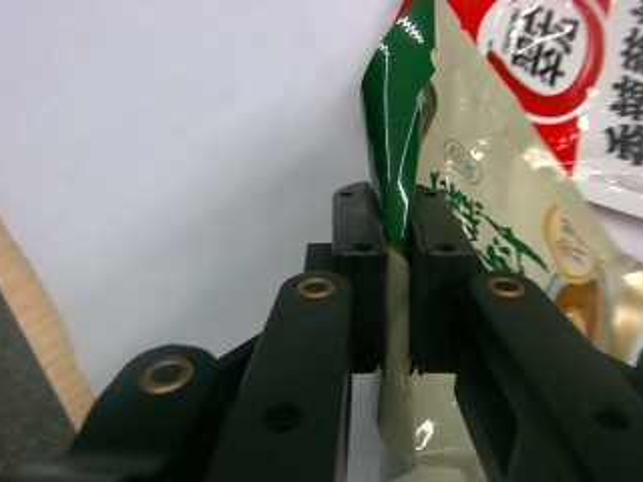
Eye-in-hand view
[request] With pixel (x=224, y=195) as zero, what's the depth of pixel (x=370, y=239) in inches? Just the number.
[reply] -4
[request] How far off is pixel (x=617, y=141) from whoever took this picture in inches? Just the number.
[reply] 7
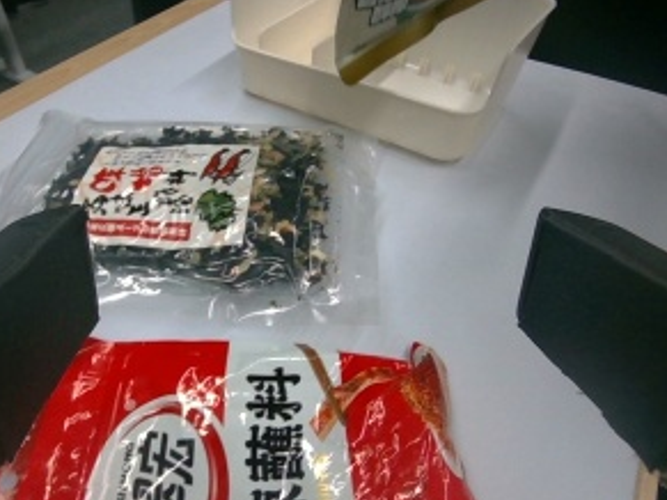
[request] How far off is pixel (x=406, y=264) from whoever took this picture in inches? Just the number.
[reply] 13
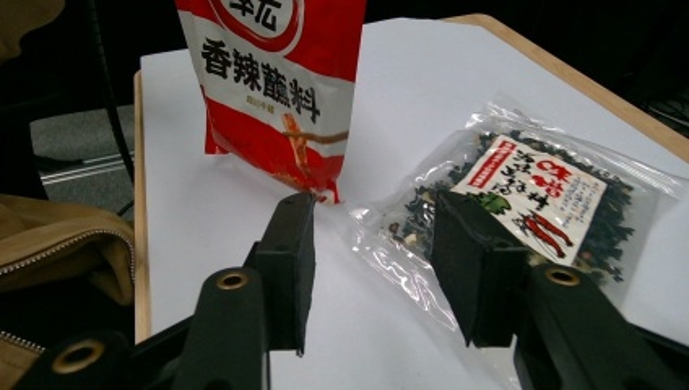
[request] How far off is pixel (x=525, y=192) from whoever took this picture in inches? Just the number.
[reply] 11
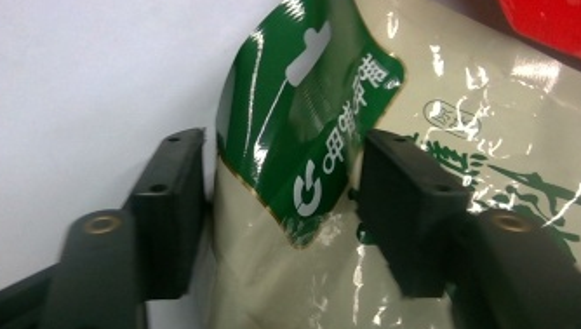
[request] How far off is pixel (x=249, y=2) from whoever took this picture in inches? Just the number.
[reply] 5
